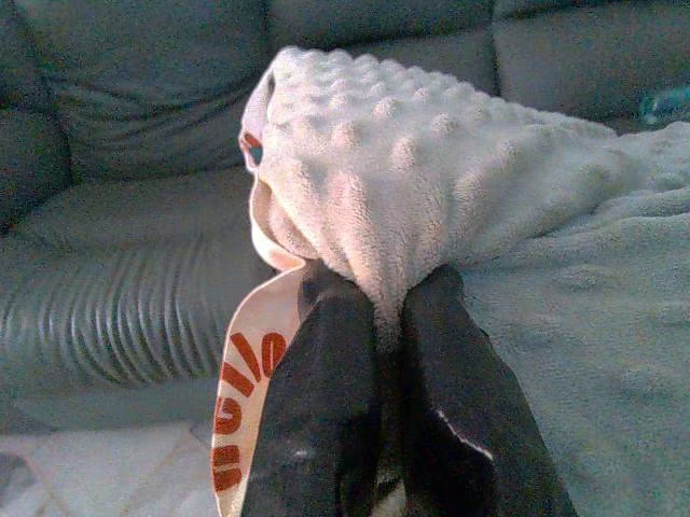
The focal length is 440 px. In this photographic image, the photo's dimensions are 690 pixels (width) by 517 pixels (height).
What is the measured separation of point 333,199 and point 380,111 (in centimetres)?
5.2

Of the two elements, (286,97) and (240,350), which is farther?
(286,97)

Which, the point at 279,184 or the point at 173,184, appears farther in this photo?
the point at 173,184

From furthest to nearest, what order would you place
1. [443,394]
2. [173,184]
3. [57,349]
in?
1. [173,184]
2. [57,349]
3. [443,394]

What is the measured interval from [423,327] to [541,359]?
0.124 ft

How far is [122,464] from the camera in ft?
2.890

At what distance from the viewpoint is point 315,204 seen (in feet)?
0.298

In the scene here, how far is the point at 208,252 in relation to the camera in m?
0.704

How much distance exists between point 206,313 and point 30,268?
30.8cm

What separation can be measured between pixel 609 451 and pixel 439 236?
5.0cm

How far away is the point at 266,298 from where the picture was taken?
0.350 ft

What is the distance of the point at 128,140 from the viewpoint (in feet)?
3.121

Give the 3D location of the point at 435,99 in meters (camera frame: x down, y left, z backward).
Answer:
(-0.057, -0.031, -0.156)

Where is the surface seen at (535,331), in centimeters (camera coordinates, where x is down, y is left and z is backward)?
(1.6, -4.1, -9.7)

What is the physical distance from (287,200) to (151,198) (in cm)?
88.2

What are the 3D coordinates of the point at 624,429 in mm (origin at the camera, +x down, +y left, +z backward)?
(32, -52, -82)

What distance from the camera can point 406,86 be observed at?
0.552 ft

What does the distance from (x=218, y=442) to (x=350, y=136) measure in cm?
8.7

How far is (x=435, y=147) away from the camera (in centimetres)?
11.1

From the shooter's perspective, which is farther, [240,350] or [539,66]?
[539,66]

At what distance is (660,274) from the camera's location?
10.9cm

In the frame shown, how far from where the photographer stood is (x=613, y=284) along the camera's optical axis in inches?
4.20

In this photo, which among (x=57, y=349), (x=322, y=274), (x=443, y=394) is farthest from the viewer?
(x=57, y=349)
